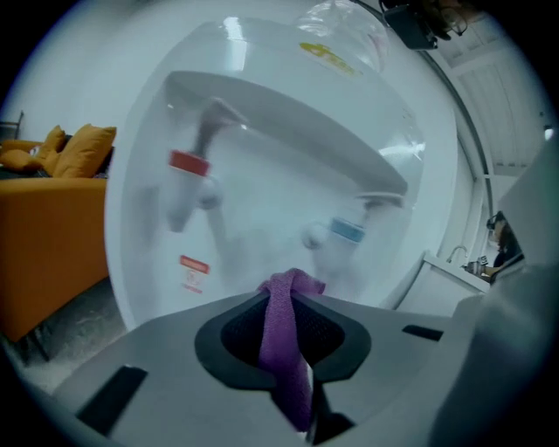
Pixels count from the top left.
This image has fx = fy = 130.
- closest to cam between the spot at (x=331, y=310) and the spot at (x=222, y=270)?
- the spot at (x=331, y=310)
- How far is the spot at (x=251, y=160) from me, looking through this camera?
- 104 mm
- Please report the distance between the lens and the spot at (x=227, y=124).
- 91 mm
